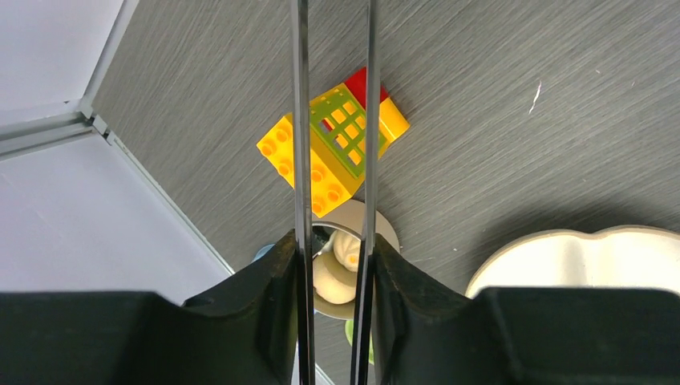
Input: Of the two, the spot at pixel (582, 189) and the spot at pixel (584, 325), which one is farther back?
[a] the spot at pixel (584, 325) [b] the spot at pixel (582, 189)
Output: [b]
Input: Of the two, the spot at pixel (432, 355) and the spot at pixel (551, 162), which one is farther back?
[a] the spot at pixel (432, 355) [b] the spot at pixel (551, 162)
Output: [b]
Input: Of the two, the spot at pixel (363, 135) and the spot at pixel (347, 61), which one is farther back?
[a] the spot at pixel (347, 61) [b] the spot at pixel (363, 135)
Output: [a]
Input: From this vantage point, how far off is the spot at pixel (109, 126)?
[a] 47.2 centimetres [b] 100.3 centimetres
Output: [a]
